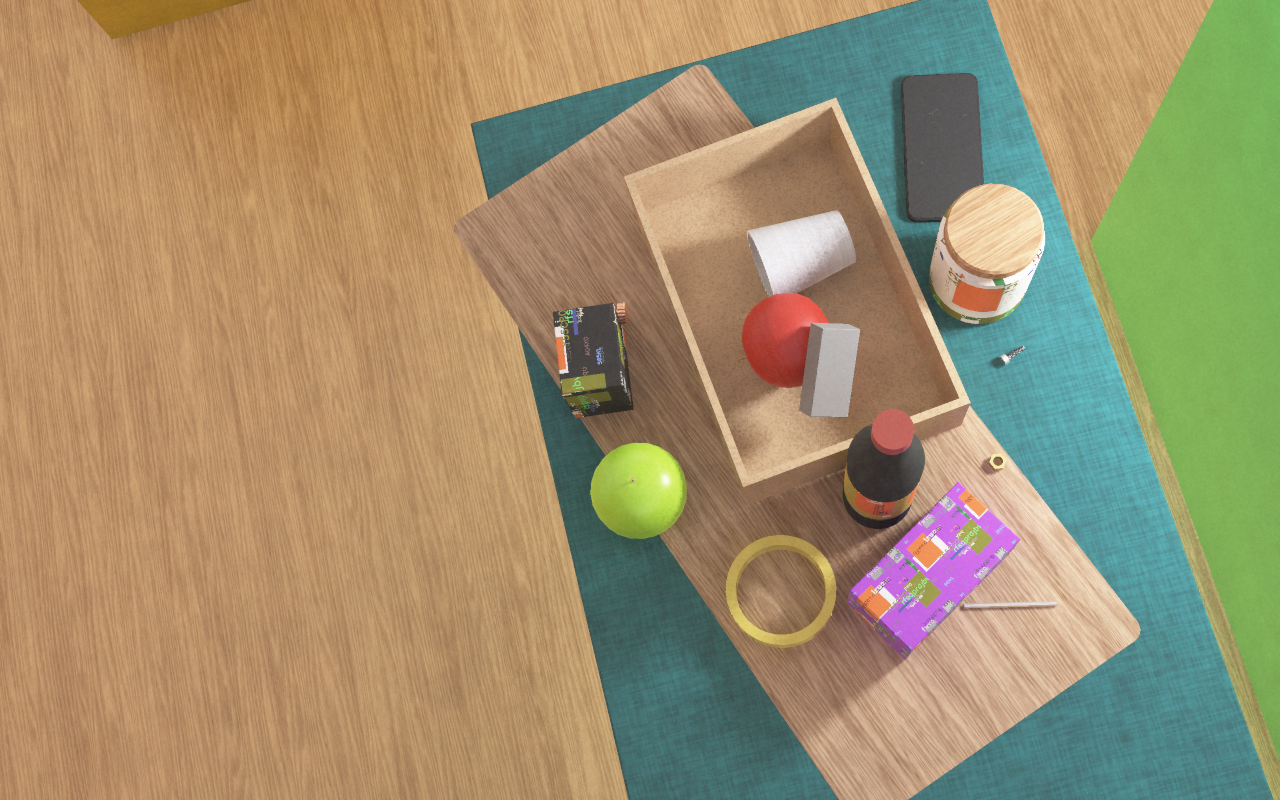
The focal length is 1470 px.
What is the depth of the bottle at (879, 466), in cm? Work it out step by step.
Real size ~ 5.8 cm
Opposite edges: (847, 456), (919, 480)
Size in the image = sqrt((919 - 847)**2 + (480 - 456)**2) = 76 px
Depth = focal length * real size / size in the image = 1470 * 5.8 / 76 = 112.2 cm
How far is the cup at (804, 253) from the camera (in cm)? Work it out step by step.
Real size ~ 8.7 cm
Opposite edges: (756, 265), (852, 243)
Size in the image = sqrt((852 - 756)**2 + (265 - 243)**2) = 98 px
Depth = focal length * real size / size in the image = 1470 * 8.7 / 98 = 130.5 cm
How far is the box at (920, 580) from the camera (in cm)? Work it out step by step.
Real size ~ 13.2 cm
Opposite edges: (874, 628), (989, 511)
Size in the image = sqrt((989 - 874)**2 + (628 - 511)**2) = 164 px
Depth = focal length * real size / size in the image = 1470 * 13.2 / 164 = 118.3 cm
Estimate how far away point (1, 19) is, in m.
2.554
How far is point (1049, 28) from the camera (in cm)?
233.8
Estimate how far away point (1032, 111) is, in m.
2.304
